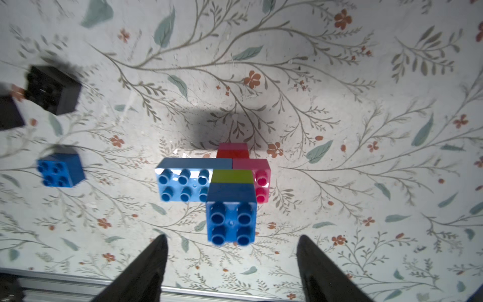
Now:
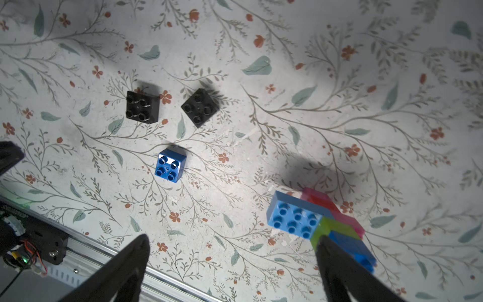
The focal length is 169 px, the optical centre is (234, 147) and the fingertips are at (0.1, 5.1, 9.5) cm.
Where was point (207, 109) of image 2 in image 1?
[52, 89]
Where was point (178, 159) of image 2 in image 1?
[60, 161]
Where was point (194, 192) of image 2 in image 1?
[108, 191]
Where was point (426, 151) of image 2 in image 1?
[338, 49]
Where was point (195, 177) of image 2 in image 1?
[100, 173]
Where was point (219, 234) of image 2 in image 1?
[157, 226]
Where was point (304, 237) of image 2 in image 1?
[201, 200]
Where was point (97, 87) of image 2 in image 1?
out of view
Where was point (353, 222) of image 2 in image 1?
[259, 165]
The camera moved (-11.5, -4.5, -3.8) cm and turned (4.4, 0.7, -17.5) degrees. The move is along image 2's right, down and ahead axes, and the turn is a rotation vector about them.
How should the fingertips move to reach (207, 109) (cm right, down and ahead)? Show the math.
Match in image 1: (52, 89)
Lens distortion: small
Corrected for the turn = (52, 89) rotated by (-4.4, -0.7, 17.5) degrees = (77, 52)
Shift in x = 77 − 207 = -130 px
Pixels from centre = 77 − 234 = -157 px
Depth = (focal length × move right − pixels from centre × move ahead) / shift = (169 × (-11.5) − (-157) × (-3.8)) / (-130) = (-1943.5 − 596.6) / (-130) = -2540.1 / (-130) = 19.5 cm
Right of the camera ≈ -3.1 cm
Down from the camera ≈ -4.1 cm
Offset = (right, down, depth) − fingertips = (-3.1, -4.1, 19.5) − (0.1, 5.1, 9.5) = (-3.2, -9.2, 10.0) cm
Would closing now pinch that exact spot? no
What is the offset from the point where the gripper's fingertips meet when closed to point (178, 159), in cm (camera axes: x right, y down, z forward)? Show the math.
Match in image 1: (60, 161)
Lens distortion: small
Corrected for the turn = (60, 161) rotated by (-4.4, -0.7, 17.5) degrees = (58, 120)
Shift in x = 58 − 178 = -120 px
Pixels from centre = 58 − 234 = -176 px
Depth = (focal length × move right − pixels from centre × move ahead) / shift = (169 × (-11.5) − (-176) × (-3.8)) / (-120) = (-1943.5 − 668.8) / (-120) = -2612.3 / (-120) = 21.8 cm
Right of the camera = (x − centre x) × depth / focal length = (178 − 234) × 21.8 / 169 = -7.2 cm
Down from the camera = (y − centre y) × depth / focal length = (159 − 147) × 21.8 / 169 = 1.5 cm
Offset = (right, down, depth) − fingertips = (-7.2, 1.5, 21.8) − (0.1, 5.1, 9.5) = (-7.3, -3.6, 12.3) cm
Would closing now pinch that exact spot? no
